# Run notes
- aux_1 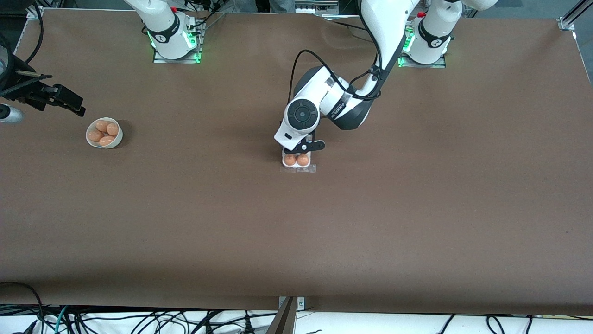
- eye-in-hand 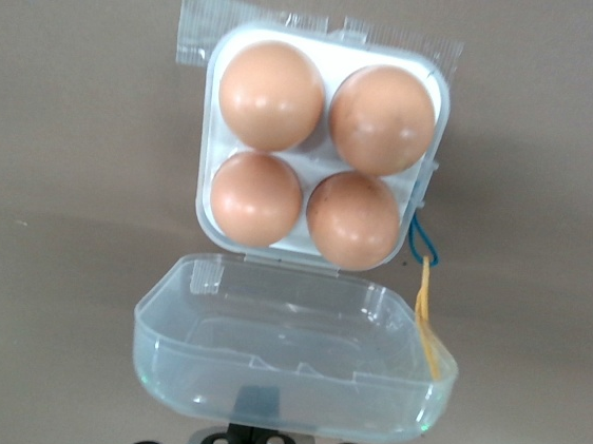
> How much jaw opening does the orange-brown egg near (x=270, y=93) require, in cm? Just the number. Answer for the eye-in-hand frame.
4.2
